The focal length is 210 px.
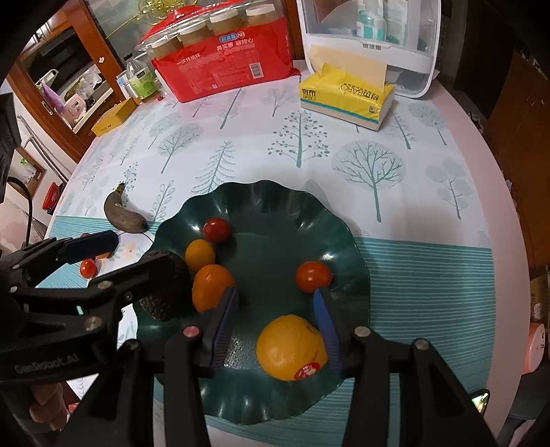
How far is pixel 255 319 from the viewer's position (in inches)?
7.10

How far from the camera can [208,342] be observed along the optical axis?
0.07m

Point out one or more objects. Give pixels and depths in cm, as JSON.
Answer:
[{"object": "small yellow-orange fruit", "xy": [200, 253], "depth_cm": 18.9}, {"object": "tangerine", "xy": [211, 287], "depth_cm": 16.2}, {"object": "dark green wavy plate", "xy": [268, 196], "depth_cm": 21.3}, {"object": "sticker", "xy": [307, 371], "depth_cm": 12.2}]

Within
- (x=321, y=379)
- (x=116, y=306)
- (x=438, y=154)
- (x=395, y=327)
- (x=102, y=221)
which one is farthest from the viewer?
(x=102, y=221)

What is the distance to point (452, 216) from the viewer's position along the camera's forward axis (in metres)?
0.19

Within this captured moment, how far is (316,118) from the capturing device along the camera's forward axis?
0.28m

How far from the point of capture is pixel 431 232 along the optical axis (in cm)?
18.6

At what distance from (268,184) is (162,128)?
1.106ft

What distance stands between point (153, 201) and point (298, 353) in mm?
281

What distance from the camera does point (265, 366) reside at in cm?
13.0

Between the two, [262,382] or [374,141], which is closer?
[262,382]

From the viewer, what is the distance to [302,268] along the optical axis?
0.17m

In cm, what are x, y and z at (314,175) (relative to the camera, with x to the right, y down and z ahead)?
(4.6, -7.2, 23.9)

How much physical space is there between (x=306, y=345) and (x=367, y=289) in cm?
6.8

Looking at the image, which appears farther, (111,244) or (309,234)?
(309,234)

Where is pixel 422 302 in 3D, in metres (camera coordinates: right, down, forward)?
(0.143, 0.064, 0.162)

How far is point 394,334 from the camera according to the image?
0.513 feet

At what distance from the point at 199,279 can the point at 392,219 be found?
20.0cm
